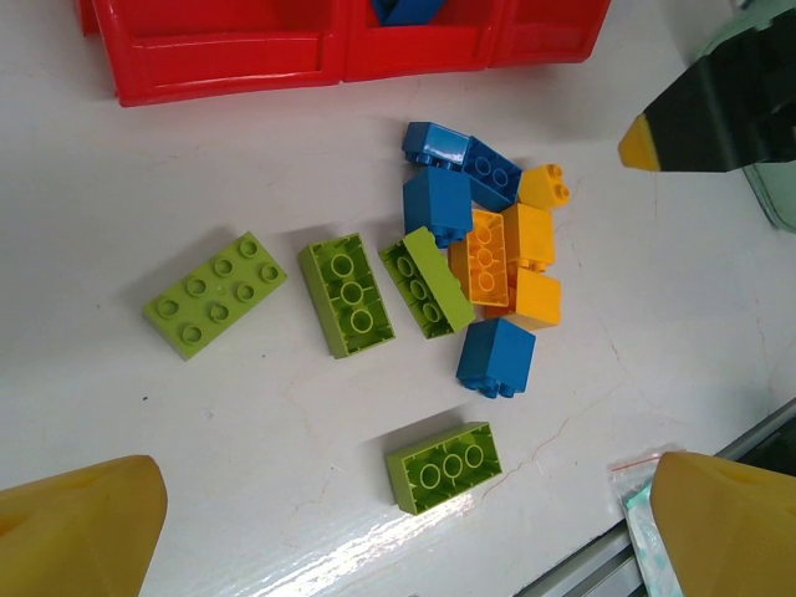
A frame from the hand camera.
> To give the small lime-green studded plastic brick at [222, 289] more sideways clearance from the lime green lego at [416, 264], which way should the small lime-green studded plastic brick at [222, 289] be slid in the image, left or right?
left
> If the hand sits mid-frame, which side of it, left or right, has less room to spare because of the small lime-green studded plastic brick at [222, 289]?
left
